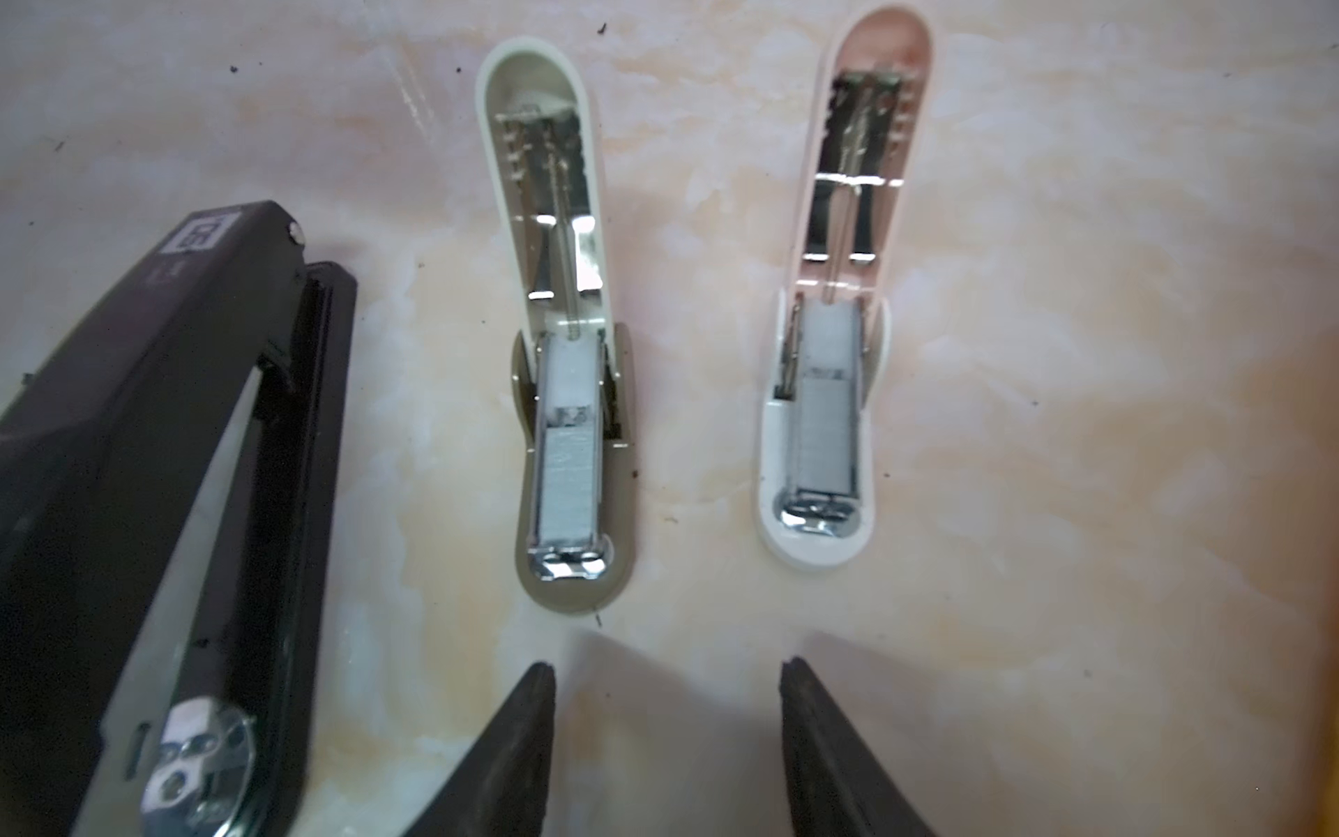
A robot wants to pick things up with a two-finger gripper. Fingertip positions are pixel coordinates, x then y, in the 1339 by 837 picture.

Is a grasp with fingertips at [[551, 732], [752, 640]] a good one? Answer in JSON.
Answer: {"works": false, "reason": "misses"}

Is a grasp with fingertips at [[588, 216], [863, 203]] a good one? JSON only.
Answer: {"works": false, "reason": "finger_hits_object"}

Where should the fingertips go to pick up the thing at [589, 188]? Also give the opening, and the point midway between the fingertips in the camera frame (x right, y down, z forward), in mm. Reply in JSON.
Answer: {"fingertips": [[475, 431], [669, 421]], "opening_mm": 50, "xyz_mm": [-24, 2, 121]}

